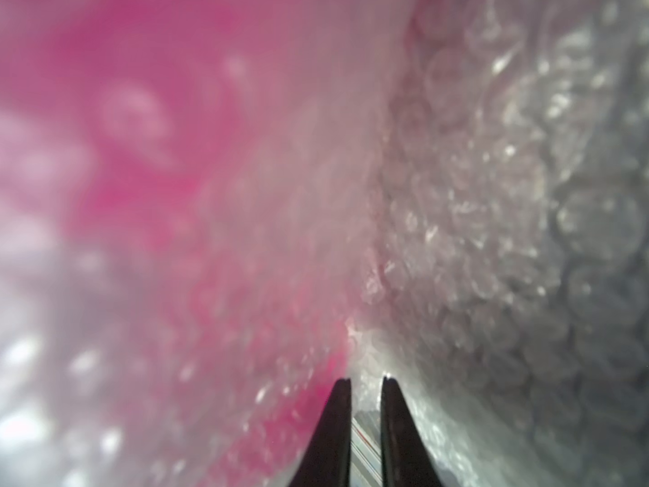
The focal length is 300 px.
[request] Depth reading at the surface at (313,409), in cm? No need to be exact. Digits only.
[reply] 11
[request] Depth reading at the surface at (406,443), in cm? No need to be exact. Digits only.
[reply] 7
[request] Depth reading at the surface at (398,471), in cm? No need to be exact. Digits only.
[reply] 6
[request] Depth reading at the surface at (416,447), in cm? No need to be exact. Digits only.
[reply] 7
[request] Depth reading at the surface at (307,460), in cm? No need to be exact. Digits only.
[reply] 7
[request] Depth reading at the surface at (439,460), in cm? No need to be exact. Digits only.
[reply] 10
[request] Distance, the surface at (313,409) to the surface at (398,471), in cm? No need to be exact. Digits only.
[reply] 5
